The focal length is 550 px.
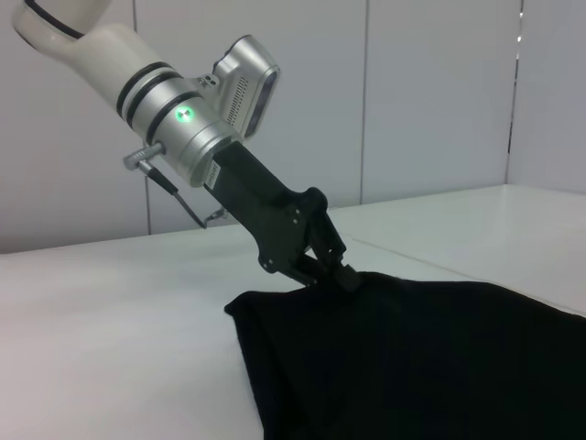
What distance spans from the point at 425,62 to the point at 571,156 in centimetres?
36.3

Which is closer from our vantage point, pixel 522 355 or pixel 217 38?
pixel 522 355

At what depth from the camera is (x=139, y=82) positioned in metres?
0.468

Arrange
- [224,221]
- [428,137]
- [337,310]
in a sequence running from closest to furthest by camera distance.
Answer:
[337,310], [224,221], [428,137]

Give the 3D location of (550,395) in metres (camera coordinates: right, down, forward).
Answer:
(0.161, 0.111, 0.357)

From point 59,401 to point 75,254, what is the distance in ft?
1.234

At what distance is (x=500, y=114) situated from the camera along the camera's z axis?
47.71 inches

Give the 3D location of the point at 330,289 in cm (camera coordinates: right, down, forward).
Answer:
(2.9, 6.3, 50.9)

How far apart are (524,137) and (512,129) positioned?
3.3 cm

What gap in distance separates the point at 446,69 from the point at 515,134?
0.826 ft

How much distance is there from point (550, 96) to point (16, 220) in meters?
1.022

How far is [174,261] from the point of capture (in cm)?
68.1

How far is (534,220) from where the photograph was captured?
0.900 metres

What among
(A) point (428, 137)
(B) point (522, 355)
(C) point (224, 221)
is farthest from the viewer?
(A) point (428, 137)

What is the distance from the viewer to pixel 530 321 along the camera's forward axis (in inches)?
18.77

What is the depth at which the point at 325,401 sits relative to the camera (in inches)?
13.78

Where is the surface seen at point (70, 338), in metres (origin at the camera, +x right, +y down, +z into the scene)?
(-0.189, 0.097, 0.461)

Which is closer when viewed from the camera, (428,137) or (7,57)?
(7,57)

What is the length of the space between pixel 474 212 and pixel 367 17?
39.0cm

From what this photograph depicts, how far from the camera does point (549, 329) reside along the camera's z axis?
18.23 inches

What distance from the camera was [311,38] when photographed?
0.938 metres

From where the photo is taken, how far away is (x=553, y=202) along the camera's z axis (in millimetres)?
1064
